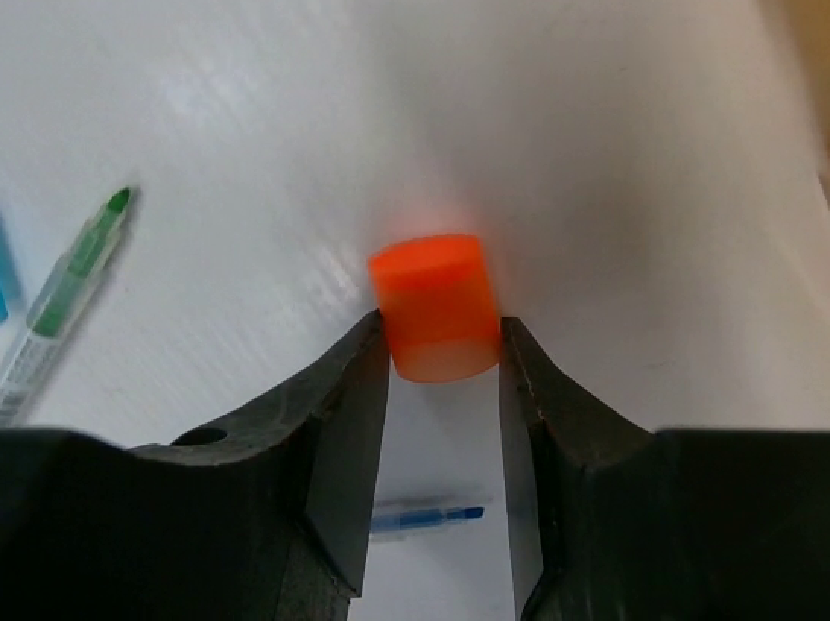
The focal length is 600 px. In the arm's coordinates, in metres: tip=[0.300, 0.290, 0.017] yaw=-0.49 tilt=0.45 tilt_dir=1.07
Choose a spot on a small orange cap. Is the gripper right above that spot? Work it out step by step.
Small orange cap: pixel (435, 299)
Spot straight below the gripper: (442, 328)
Gap right in the image ≈ -0.001 m
Gap up in the image ≈ 0.012 m
Image right, in the arm's axes = (cos(yaw), sin(yaw)) = (cos(-0.49), sin(-0.49)) = (0.882, -0.471)
Image up, in the arm's axes = (-sin(yaw), cos(yaw)) = (0.471, 0.882)
Move = gap right × image right + gap up × image up = -0.001 × (0.882, -0.471) + 0.012 × (0.471, 0.882) = (0.005, 0.011) m
New position = tip + move = (0.300, 0.290) + (0.005, 0.011) = (0.305, 0.301) m
Length of the move = √(0.005² + 0.011²) = 0.012 m
Lined up (within 0.02 m)? 0.012 < 0.02, so yes
